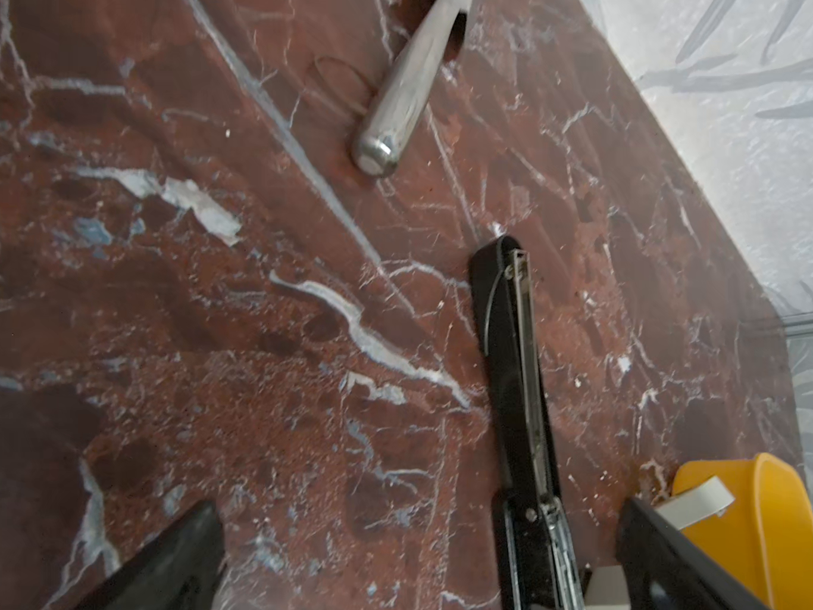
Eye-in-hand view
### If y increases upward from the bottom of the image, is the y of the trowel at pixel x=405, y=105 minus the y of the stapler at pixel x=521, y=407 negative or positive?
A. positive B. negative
A

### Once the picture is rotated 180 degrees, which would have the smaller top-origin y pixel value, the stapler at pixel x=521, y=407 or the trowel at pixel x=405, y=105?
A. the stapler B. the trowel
A

